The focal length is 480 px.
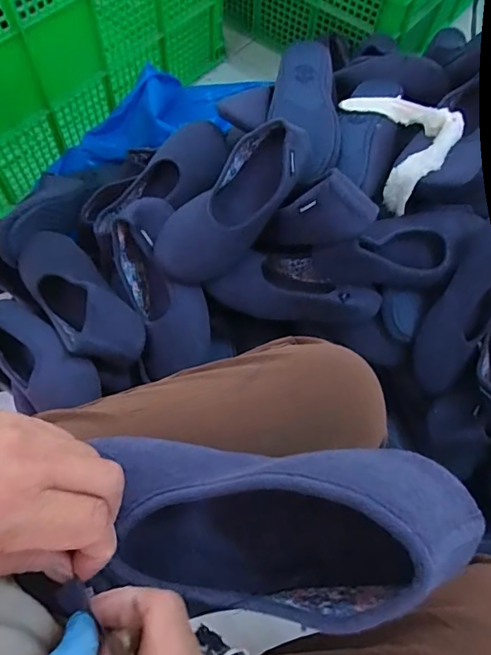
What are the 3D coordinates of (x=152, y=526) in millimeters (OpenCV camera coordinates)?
(-51, 109, 263)

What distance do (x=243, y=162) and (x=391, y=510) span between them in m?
0.523

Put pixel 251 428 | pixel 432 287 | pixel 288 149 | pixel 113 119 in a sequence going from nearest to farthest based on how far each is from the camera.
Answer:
pixel 251 428
pixel 288 149
pixel 432 287
pixel 113 119

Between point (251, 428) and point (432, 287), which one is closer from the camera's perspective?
point (251, 428)

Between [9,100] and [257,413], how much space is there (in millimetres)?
788

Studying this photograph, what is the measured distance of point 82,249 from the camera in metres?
0.704

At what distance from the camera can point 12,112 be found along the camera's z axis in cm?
83.6

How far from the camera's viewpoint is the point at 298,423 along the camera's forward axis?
0.313 m

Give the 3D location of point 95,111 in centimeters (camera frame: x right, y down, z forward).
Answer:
(-32.4, -46.5, 102.8)

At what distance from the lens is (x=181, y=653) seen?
0.200 metres

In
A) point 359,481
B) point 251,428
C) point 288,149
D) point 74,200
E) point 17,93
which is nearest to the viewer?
point 359,481

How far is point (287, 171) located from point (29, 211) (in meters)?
0.386

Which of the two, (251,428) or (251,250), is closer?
(251,428)

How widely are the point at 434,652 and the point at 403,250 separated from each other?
48.8cm

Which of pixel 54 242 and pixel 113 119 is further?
pixel 113 119

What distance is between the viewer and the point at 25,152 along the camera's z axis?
979 mm

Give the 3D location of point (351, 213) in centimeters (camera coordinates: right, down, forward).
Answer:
(12.7, -13.6, 57.1)

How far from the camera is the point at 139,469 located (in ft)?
0.885

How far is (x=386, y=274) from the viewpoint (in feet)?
2.105

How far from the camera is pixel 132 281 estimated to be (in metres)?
0.636

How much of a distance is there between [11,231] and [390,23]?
2.917ft

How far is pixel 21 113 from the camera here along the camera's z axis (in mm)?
852

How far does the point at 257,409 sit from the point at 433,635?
0.164 meters
